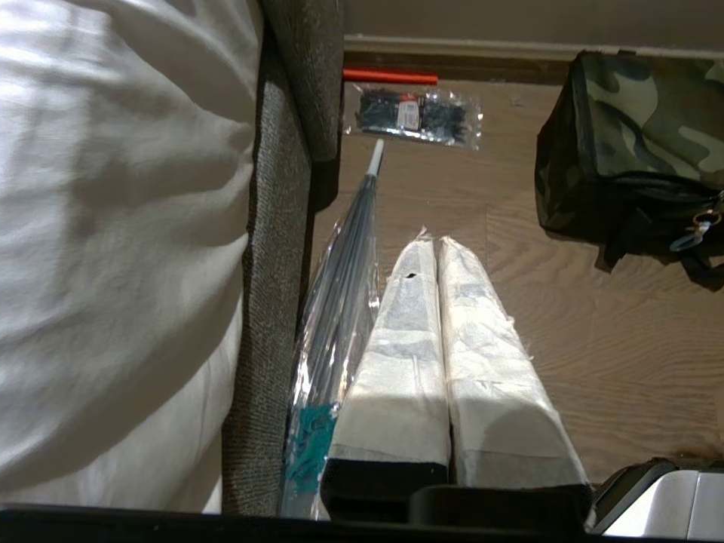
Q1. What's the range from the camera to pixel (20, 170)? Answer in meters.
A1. 0.173 meters

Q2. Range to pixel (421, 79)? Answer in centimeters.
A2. 82.6 centimeters

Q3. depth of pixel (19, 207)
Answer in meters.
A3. 0.171 meters

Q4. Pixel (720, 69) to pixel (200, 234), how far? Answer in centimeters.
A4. 68.6 centimeters

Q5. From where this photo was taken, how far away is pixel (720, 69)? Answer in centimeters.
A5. 61.0 centimeters

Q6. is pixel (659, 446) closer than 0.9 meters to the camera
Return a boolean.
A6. true

